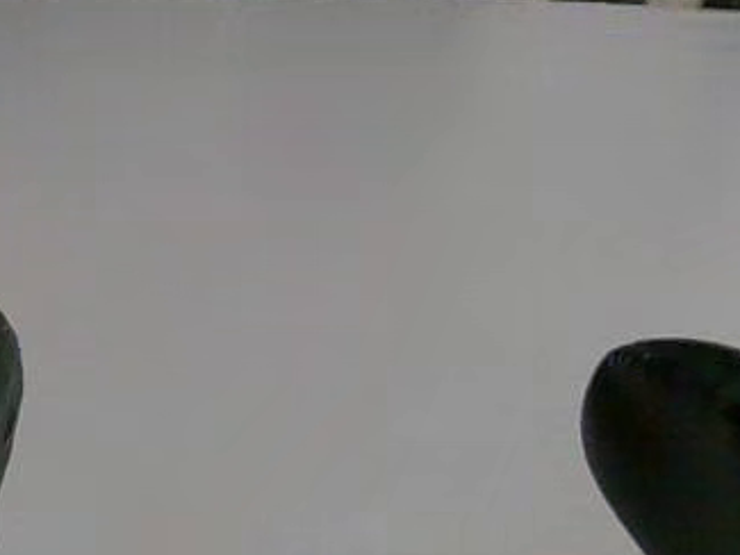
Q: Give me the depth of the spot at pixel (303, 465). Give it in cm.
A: 20.1 cm, roughly.
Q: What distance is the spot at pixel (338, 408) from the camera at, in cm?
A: Close to 22.4 cm.
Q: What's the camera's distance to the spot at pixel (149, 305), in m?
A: It's roughly 0.257 m from the lens.
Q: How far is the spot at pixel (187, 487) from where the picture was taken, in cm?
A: Around 18.8 cm.
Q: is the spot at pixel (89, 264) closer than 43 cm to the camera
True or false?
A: True
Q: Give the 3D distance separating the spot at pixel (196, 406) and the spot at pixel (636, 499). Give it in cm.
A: The distance is about 13.5 cm.
